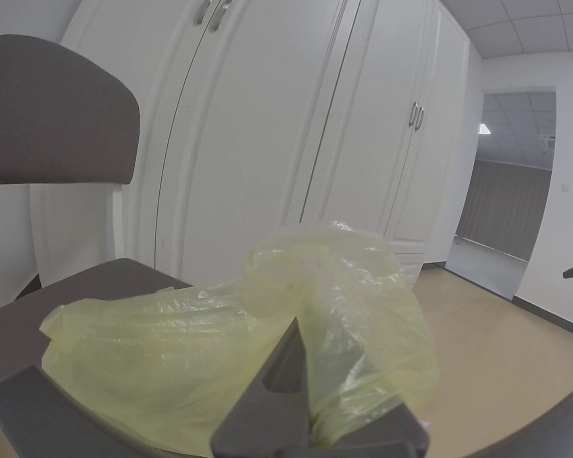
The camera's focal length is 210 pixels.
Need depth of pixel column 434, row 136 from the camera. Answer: Roughly 73.5 cm.
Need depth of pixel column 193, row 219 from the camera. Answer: Roughly 54.1 cm.
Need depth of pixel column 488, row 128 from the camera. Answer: Roughly 276.0 cm.
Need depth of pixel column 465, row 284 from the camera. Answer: Roughly 177.1 cm.
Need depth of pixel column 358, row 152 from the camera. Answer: Roughly 63.8 cm.
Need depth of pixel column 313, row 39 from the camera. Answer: Roughly 46.1 cm.
